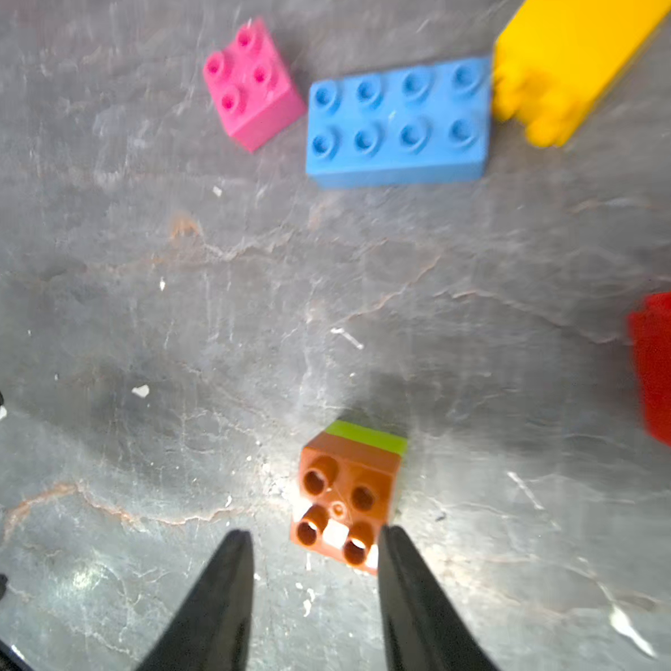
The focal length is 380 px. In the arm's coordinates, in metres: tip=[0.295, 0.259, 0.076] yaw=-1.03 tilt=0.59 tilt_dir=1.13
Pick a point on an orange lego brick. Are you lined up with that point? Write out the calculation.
Orange lego brick: at (350, 467)
Going straight down, the gripper lands at: (345, 505)
Offset right in the picture ≈ 0.000 m
Offset up in the picture ≈ 0.010 m
Picture right, in the arm's axes = (cos(yaw), sin(yaw)) = (cos(-1.03), sin(-1.03)) = (0.515, -0.857)
Picture up, in the arm's axes = (-sin(yaw), cos(yaw)) = (0.857, 0.515)
Move = offset right × picture right + offset up × picture up = 0.000 × (0.515, -0.857) + 0.010 × (0.857, 0.515) = (0.009, 0.005) m
Target = tip + move = (0.295, 0.259) + (0.009, 0.005) = (0.304, 0.264) m
Length of the move = √(0.009² + 0.005²) = 0.010 m
Lined up (within 0.02 m)? 0.010 < 0.02, so yes
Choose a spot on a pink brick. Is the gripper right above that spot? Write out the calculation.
Pink brick: at (259, 103)
Going straight down, the gripper lands at: (345, 505)
Offset right in the picture ≈ -0.041 m
Offset up in the picture ≈ 0.137 m
Picture right, in the arm's axes = (cos(yaw), sin(yaw)) = (cos(-1.03), sin(-1.03)) = (0.515, -0.857)
Picture up, in the arm's axes = (-sin(yaw), cos(yaw)) = (0.857, 0.515)
Move = offset right × picture right + offset up × picture up = -0.041 × (0.515, -0.857) + 0.137 × (0.857, 0.515) = (0.096, 0.106) m
Target = tip + move = (0.295, 0.259) + (0.096, 0.106) = (0.391, 0.365) m
Length of the move = √(0.096² + 0.106²) = 0.143 m
Lined up (within 0.02 m)? 0.143 ≥ 0.02, so no
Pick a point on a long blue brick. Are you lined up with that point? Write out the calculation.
Long blue brick: at (399, 125)
Going straight down, the gripper lands at: (345, 505)
Offset right in the picture ≈ 0.014 m
Offset up in the picture ≈ 0.119 m
Picture right, in the arm's axes = (cos(yaw), sin(yaw)) = (cos(-1.03), sin(-1.03)) = (0.515, -0.857)
Picture up, in the arm's axes = (-sin(yaw), cos(yaw)) = (0.857, 0.515)
Move = offset right × picture right + offset up × picture up = 0.014 × (0.515, -0.857) + 0.119 × (0.857, 0.515) = (0.109, 0.049) m
Target = tip + move = (0.295, 0.259) + (0.109, 0.049) = (0.404, 0.308) m
Length of the move = √(0.109² + 0.049²) = 0.120 m
Lined up (within 0.02 m)? 0.120 ≥ 0.02, so no
